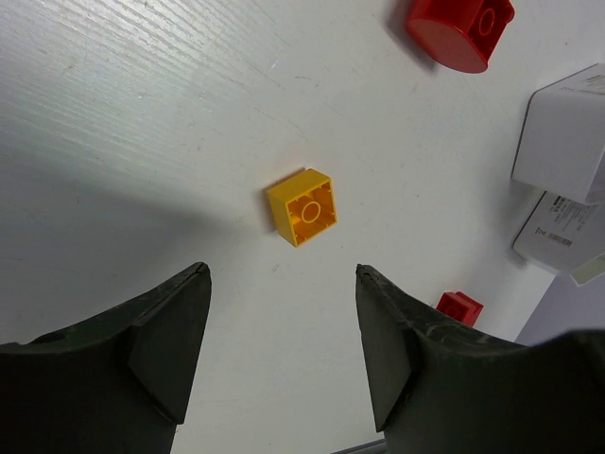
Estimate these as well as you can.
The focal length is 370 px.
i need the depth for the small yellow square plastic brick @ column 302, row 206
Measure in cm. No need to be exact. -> approximately 21cm
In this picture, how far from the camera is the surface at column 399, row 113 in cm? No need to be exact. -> approximately 25cm
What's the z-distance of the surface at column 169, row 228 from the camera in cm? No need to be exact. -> approximately 19cm
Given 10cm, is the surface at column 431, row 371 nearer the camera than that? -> yep
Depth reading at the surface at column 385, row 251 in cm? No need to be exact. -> approximately 31cm
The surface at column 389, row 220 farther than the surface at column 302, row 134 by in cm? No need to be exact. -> approximately 8cm
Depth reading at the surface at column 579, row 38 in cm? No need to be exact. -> approximately 35cm
